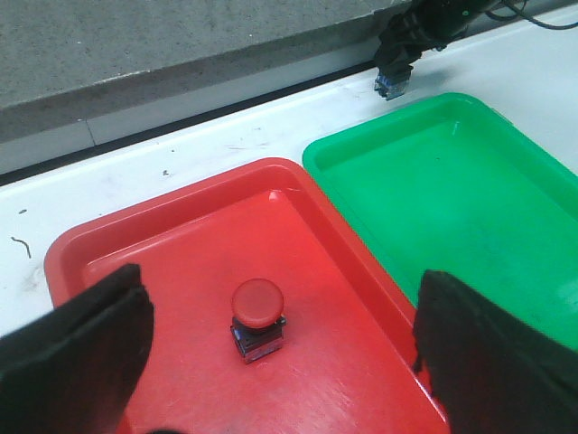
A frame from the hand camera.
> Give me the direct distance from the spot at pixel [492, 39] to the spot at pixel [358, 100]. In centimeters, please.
28.1 cm or so.
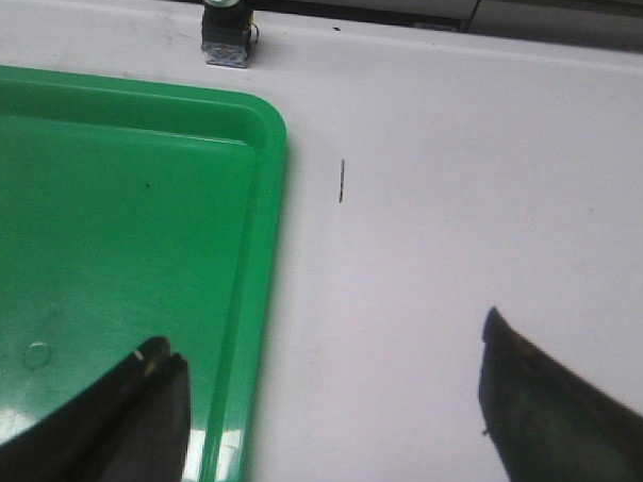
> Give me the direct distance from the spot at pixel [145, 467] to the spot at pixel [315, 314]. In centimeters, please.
24.5 cm or so.
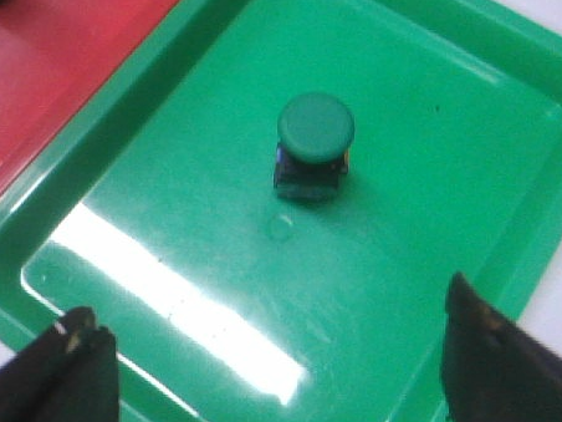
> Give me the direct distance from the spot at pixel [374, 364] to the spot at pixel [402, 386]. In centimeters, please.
1.8 cm or so.
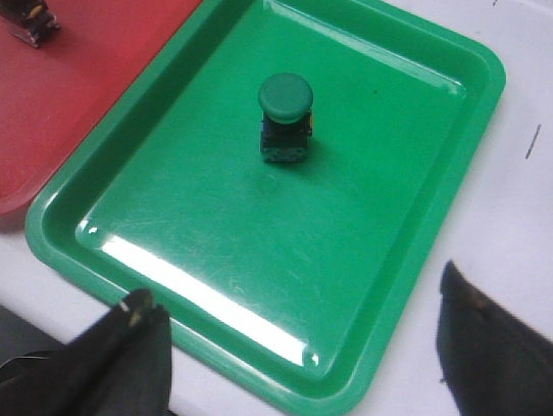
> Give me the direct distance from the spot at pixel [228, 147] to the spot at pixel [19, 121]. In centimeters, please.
16.8 cm or so.
